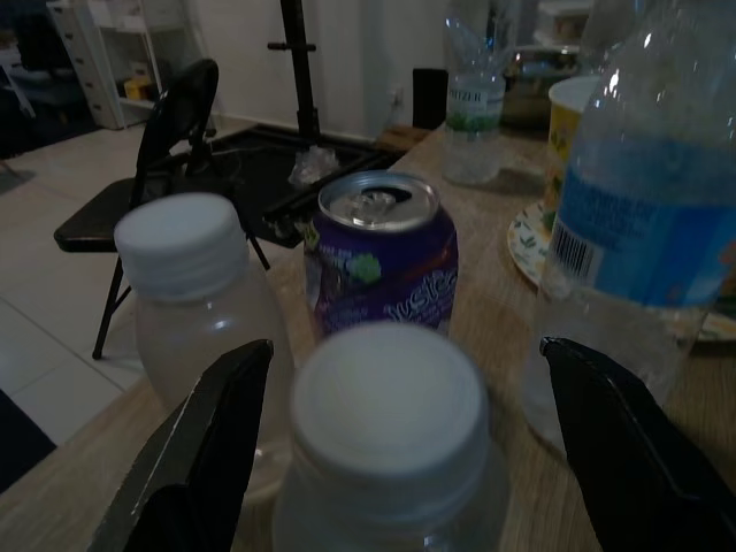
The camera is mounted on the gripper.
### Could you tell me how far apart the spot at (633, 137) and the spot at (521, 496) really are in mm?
~142 millimetres

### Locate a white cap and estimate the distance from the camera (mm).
(388, 404), 88 millimetres

